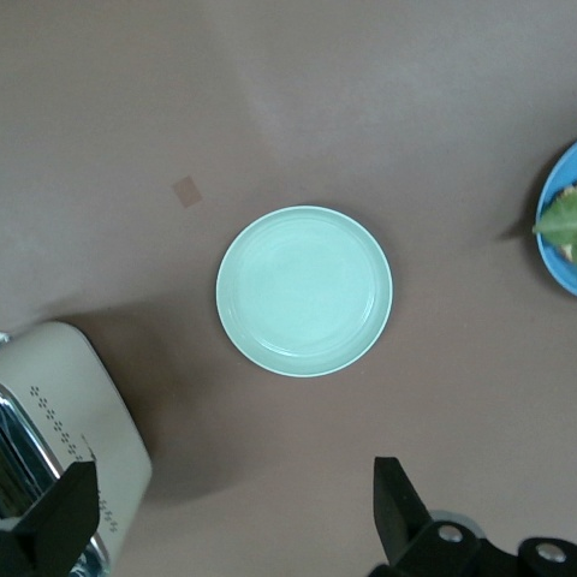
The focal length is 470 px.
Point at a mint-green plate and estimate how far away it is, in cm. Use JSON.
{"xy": [305, 281], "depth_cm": 53.9}
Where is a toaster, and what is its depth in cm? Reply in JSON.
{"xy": [30, 405], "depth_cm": 41.3}
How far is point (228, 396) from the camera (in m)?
0.584
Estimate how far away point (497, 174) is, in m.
0.514
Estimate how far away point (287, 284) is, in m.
0.540
